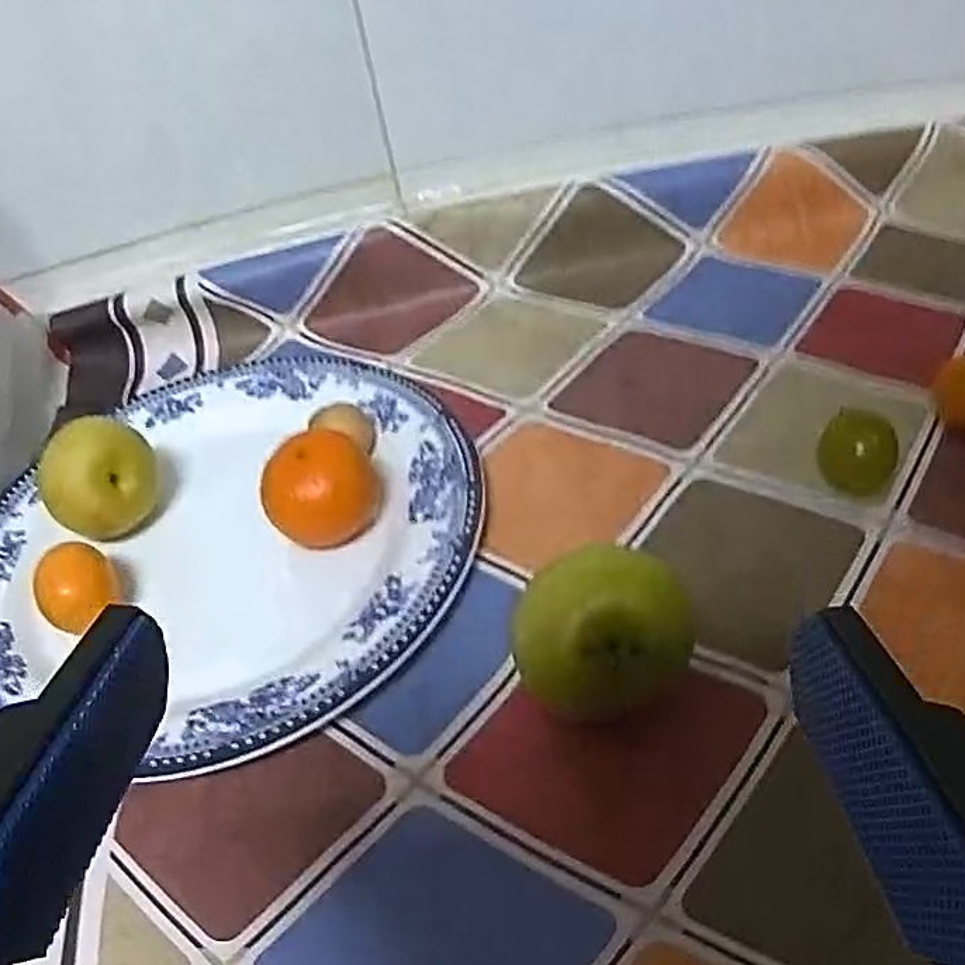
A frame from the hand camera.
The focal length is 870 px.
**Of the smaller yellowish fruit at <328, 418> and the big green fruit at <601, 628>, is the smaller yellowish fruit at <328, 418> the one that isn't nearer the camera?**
yes

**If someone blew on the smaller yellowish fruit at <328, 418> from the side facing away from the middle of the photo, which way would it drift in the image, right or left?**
right

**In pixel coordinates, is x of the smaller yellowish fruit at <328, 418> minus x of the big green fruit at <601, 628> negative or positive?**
negative

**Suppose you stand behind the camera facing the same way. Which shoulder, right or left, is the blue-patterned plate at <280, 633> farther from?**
right

